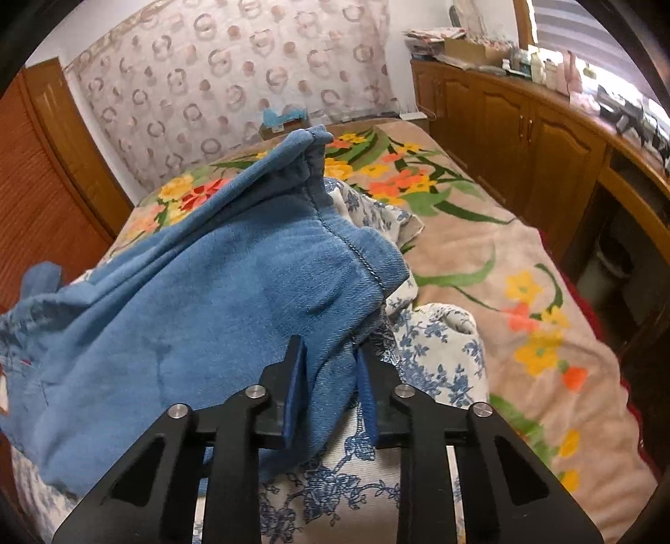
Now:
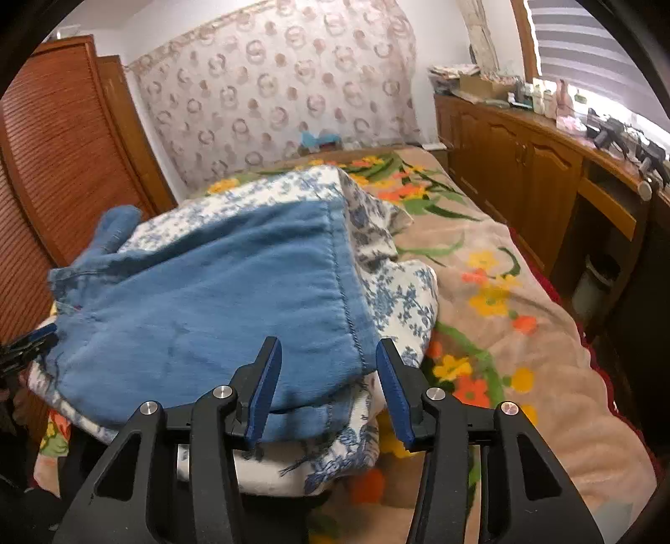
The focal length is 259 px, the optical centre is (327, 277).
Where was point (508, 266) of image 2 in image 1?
[551, 294]
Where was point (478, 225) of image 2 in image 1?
[509, 232]
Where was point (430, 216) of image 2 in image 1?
[443, 217]
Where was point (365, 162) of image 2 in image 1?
[343, 142]
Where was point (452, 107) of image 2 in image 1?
[435, 73]
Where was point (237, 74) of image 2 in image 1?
[185, 54]
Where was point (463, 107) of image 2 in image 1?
[450, 73]
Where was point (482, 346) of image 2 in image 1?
[533, 416]
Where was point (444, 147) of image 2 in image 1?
[424, 116]
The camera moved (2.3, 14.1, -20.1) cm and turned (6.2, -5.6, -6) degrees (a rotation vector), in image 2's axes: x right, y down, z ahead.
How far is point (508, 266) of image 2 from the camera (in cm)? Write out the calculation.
In image 1: (551, 294)
Lens distortion: too large to triangulate
Depth by eye ≈ 51.1 cm
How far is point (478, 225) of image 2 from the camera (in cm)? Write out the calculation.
In image 1: (509, 232)
Lens distortion: too large to triangulate
Depth by eye ≈ 63.5 cm
